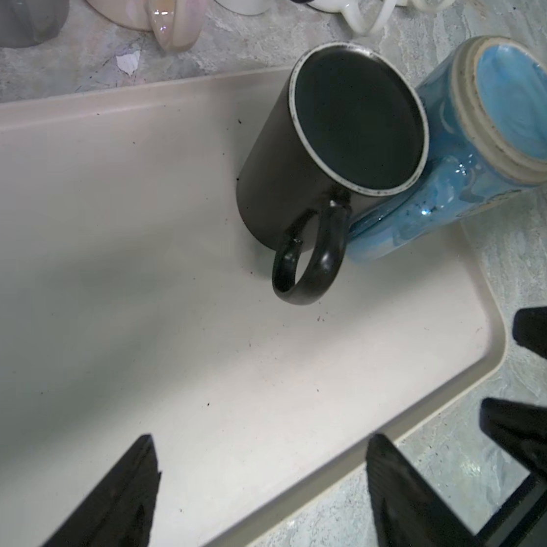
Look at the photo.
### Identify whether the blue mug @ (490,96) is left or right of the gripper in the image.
Right, I think.

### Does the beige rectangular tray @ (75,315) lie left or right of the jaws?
For the beige rectangular tray @ (75,315), it's left.

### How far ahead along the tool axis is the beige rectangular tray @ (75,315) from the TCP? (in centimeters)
That'd be 9.5 centimeters.

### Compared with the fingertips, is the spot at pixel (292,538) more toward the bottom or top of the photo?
The spot at pixel (292,538) is closer to the bottom edge than the fingertips.

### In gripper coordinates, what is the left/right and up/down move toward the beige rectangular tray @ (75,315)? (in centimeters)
Go 10.7 centimeters to the left and 2.6 centimeters down.

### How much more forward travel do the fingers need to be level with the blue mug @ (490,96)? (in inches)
Still 4.9 inches.

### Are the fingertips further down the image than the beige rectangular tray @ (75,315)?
Yes.

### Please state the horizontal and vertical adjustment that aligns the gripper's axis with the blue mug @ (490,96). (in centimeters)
To center the blue mug @ (490,96) on the tool axis, the gripper moves 11.9 centimeters to the right and 8.1 centimeters up.

